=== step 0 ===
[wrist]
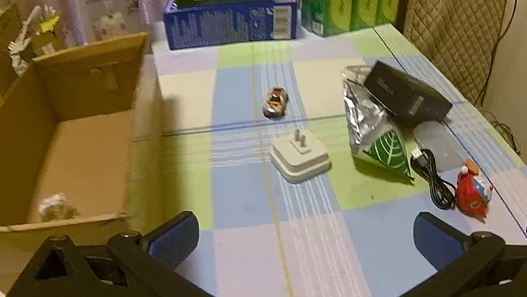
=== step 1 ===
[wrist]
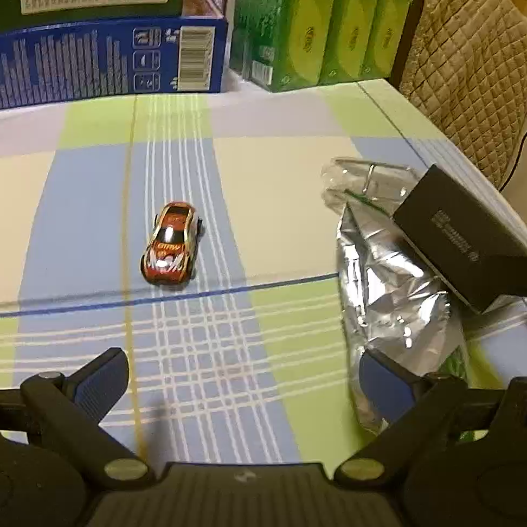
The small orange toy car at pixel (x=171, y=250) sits 244 mm from the camera.
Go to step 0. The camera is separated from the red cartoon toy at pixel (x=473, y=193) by 346 mm.
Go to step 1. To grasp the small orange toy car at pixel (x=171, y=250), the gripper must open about 32 mm.
